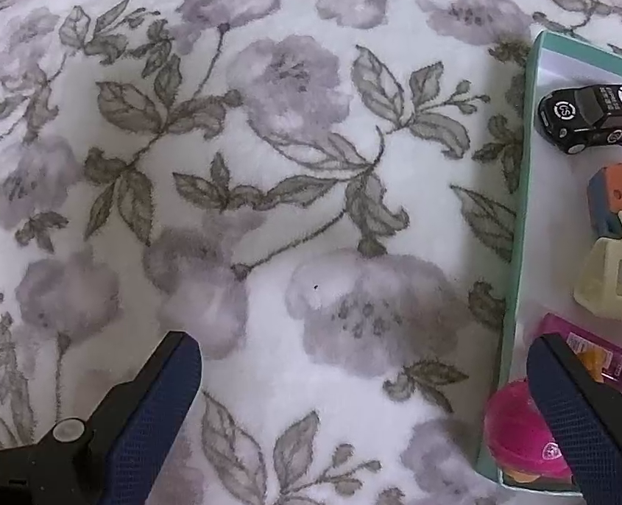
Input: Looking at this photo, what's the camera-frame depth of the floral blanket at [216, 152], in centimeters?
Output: 22.6
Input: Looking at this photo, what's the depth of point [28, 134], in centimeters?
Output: 23.5
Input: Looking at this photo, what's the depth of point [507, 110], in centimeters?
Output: 22.7
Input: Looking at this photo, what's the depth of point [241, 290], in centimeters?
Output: 20.5
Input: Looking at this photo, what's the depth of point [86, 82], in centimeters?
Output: 24.4
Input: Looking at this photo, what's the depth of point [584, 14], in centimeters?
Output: 24.3
